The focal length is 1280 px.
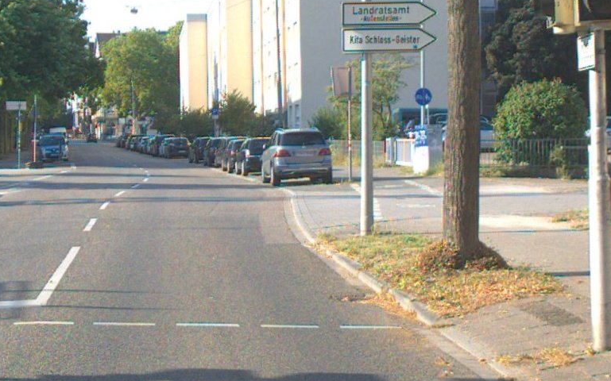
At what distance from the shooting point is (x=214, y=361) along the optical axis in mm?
9029

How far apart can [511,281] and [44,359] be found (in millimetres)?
4975

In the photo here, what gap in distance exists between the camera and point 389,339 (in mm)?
10257

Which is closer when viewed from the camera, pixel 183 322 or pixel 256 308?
pixel 183 322

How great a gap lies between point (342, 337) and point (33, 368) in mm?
2780

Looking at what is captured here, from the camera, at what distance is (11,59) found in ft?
220

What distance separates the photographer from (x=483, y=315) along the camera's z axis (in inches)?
437

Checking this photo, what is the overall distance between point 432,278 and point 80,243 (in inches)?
277

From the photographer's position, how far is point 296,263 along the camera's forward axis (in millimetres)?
15868

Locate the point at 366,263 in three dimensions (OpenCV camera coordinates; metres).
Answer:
(0.69, 0.81, 15.04)

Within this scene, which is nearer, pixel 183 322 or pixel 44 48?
pixel 183 322

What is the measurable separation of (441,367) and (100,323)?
3128 mm

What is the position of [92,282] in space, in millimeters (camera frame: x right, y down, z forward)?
(-2259, 942, 13514)

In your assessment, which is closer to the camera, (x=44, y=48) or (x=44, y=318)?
(x=44, y=318)

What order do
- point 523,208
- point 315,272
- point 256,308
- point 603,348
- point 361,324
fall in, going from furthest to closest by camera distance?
point 523,208, point 315,272, point 256,308, point 361,324, point 603,348

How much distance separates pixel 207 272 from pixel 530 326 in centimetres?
535

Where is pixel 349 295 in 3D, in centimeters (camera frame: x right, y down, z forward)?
(44, 100, 1302)

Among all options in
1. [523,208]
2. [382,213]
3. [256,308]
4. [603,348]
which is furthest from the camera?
[523,208]

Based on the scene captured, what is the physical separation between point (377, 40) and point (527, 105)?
882 inches

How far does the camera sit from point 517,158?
41573 millimetres

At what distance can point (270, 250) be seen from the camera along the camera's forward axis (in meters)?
17.5

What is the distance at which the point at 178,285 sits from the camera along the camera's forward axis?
44.2 ft

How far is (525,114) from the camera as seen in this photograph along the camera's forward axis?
133ft
